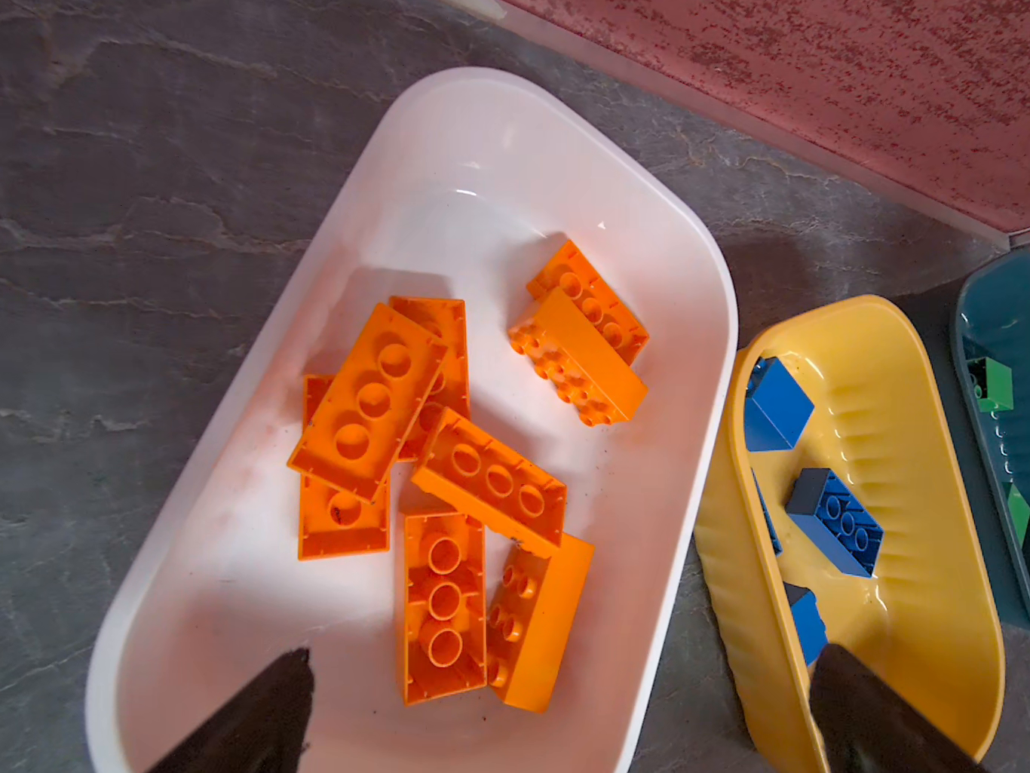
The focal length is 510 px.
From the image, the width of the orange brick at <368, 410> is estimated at 3cm.
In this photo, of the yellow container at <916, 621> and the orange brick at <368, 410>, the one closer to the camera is the orange brick.
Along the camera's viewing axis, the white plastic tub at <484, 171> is 23cm out.
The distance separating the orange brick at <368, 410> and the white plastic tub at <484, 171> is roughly 11cm.
